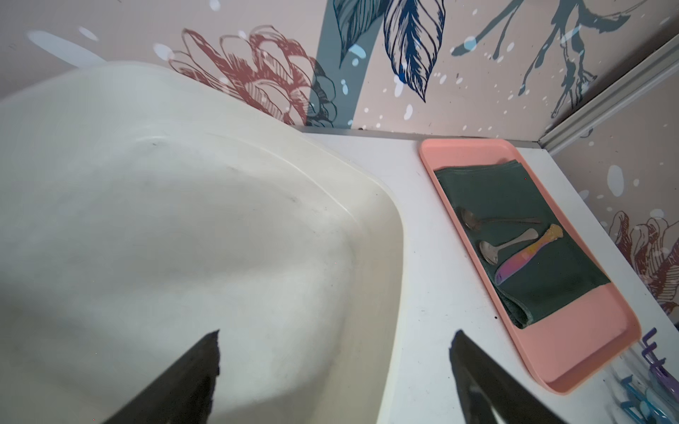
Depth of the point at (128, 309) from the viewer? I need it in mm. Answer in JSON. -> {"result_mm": 211}
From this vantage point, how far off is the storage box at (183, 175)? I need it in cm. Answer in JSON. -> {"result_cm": 28.5}
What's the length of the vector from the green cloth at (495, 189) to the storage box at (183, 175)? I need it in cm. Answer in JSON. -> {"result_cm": 50.1}
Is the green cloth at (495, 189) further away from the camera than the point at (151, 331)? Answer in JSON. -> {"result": true}
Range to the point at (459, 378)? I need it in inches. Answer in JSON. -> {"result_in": 3.5}
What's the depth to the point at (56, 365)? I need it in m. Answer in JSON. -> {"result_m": 0.183}
